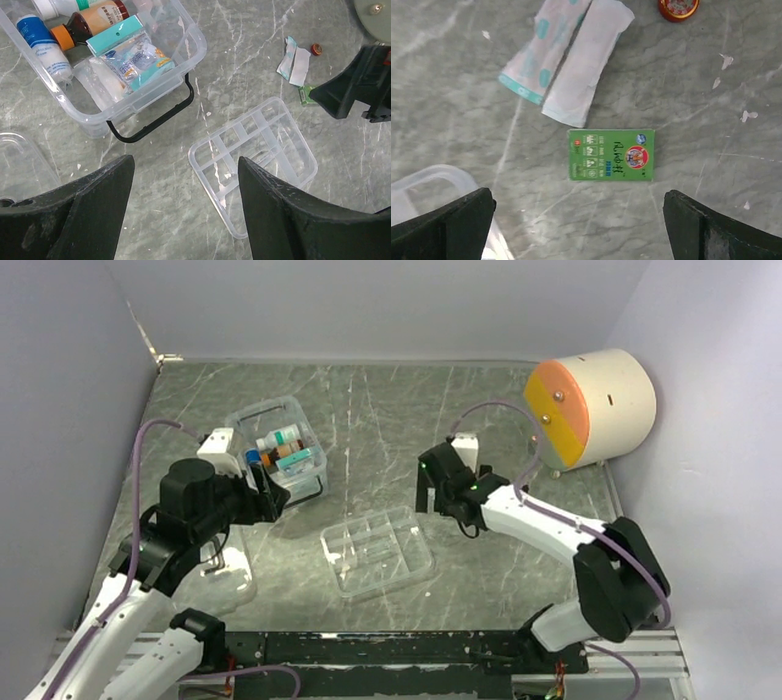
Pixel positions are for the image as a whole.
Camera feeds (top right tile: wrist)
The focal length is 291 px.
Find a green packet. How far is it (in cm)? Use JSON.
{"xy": [610, 154], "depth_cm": 20.1}
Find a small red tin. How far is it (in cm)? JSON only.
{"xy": [679, 1], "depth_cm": 18.5}
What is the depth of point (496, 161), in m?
0.208
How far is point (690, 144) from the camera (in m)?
0.208
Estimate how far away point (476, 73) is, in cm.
19.8
